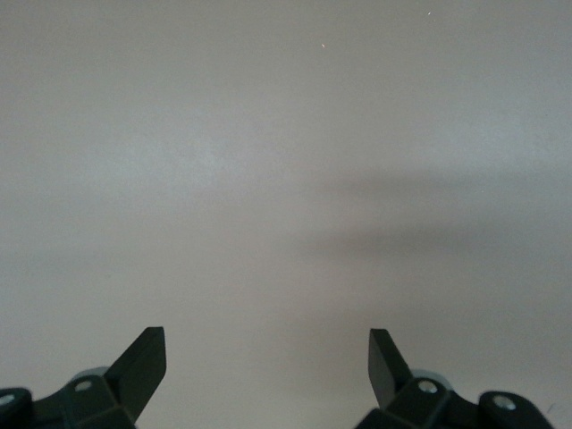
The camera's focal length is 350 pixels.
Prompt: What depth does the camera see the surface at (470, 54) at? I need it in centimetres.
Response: 48.3 cm.

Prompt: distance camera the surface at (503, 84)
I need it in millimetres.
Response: 487 mm.

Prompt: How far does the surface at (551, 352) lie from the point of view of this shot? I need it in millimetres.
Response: 551 mm.

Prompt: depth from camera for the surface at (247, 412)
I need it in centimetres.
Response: 59.1 cm.

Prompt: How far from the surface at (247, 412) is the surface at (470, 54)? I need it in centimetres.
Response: 66.0 cm.

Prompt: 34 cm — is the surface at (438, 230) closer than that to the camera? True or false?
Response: False.

